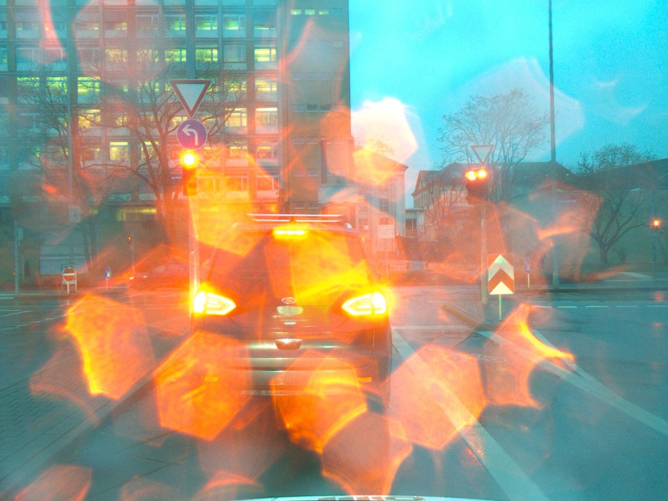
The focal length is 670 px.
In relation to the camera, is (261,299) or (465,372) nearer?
(261,299)

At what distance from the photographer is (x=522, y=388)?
12988 millimetres

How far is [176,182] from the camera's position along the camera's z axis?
13.4 metres

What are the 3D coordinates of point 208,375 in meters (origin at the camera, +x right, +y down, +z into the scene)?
(-1.01, 0.97, 5.47)

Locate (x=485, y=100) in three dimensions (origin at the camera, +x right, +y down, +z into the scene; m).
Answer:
(2.95, -2.78, 13.07)

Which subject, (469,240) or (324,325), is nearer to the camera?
(324,325)

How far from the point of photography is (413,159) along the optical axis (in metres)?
16.6

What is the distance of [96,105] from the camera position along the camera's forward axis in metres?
12.8

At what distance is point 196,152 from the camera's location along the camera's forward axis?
43.9 feet

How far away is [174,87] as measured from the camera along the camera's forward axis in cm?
1323

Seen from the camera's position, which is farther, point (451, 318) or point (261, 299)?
point (451, 318)

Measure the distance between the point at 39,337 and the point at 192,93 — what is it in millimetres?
19135

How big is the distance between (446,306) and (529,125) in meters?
3.72

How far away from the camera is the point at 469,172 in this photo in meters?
13.3

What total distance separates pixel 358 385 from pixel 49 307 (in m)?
26.4

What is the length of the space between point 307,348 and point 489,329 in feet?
27.6

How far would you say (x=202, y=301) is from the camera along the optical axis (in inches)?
225

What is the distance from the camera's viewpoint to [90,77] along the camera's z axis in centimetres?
1280

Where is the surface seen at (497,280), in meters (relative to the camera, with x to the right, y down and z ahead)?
(3.21, 0.57, 13.22)

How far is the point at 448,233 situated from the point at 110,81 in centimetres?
713

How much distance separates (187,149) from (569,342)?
8221mm
